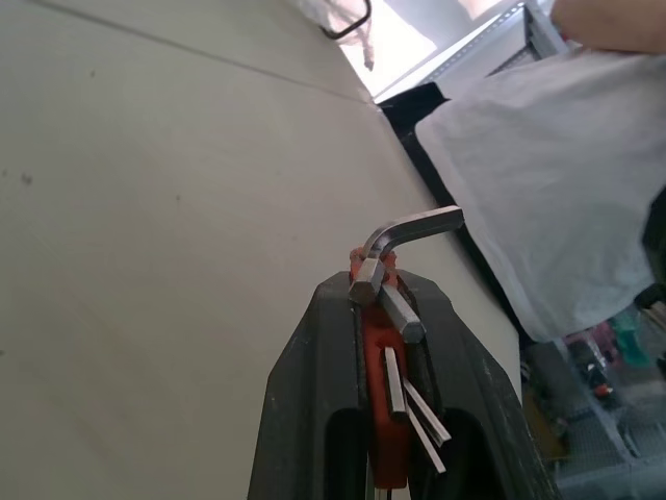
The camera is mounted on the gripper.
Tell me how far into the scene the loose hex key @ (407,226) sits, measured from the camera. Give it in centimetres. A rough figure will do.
9 cm.
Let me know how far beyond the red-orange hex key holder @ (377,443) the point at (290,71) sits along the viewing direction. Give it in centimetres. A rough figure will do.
28 cm.
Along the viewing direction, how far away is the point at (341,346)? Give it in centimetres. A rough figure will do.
7 cm.
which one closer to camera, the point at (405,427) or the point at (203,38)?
The point at (405,427).
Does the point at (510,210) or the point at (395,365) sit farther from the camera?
The point at (510,210).
